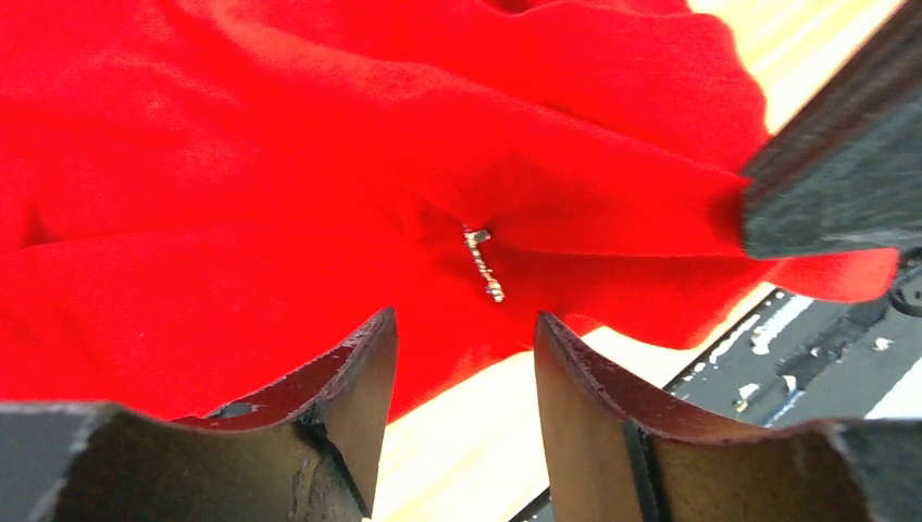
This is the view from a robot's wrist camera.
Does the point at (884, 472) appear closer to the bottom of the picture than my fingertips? yes
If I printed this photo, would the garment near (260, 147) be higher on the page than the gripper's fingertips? yes
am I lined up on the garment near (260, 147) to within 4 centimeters no
